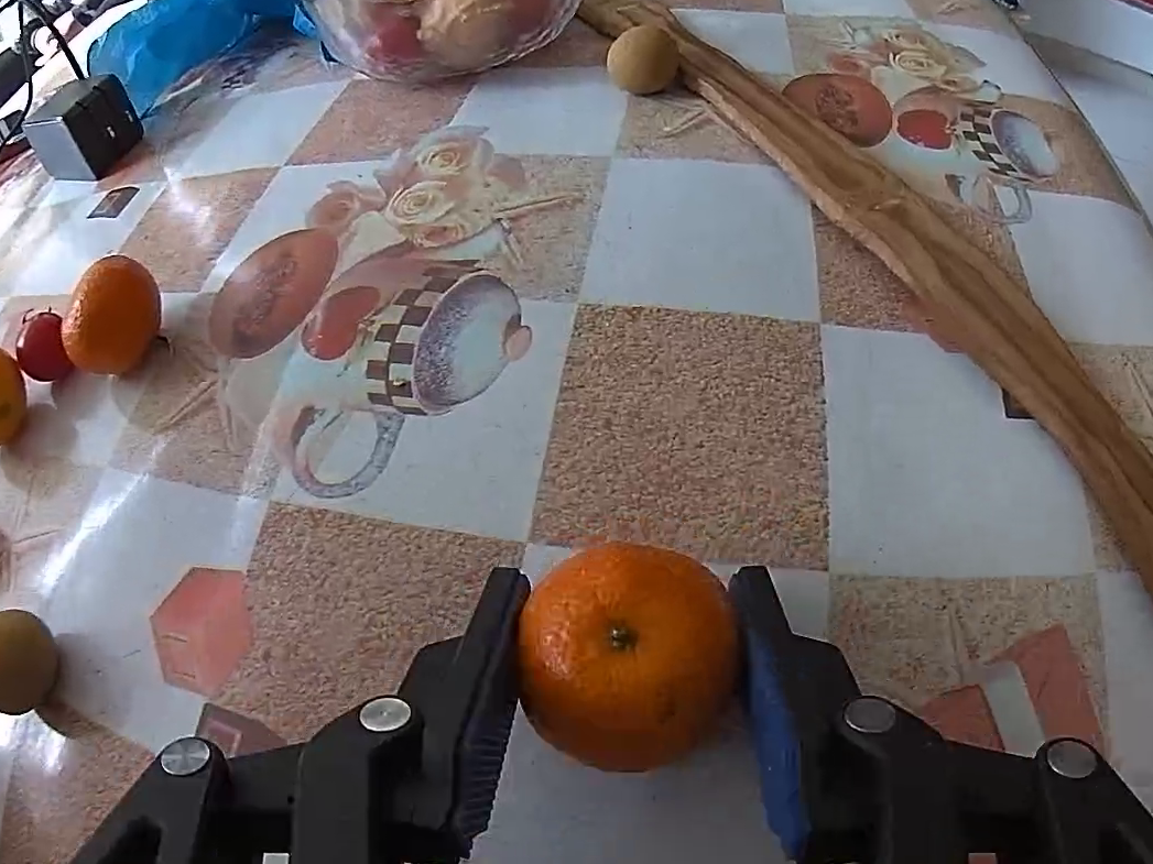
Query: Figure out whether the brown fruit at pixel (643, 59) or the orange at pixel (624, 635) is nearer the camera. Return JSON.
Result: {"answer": "orange"}
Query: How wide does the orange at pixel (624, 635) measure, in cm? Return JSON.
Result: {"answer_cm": 3.3}
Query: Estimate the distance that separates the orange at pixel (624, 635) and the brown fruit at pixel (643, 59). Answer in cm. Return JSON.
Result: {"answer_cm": 19.8}
